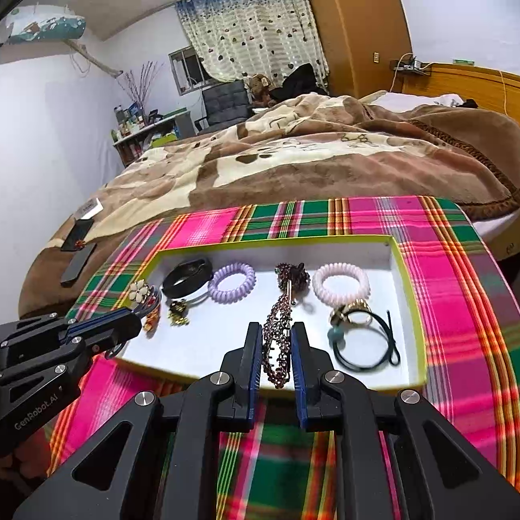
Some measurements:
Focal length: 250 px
Query: please estimate depth for the purple beaded hair clip at (221, 297)
(Unit: inches) Roughly is fine. Leave out the unit.
Result: 10
Query: Can the hand, opened 1.1 inches, get around the purple beaded hair clip at (221, 297)?
Result: no
Query: Give me the range from the camera to the yellow-rimmed white tray at (187, 353). (Unit: inches) Roughly is fine. Leave out the unit.
Result: 8
Query: Please compute the straight-line distance between the teal bead at (334, 335) and the purple beaded hair clip at (221, 297). (Unit: inches) Roughly is fine. Leave out the unit.
Result: 5
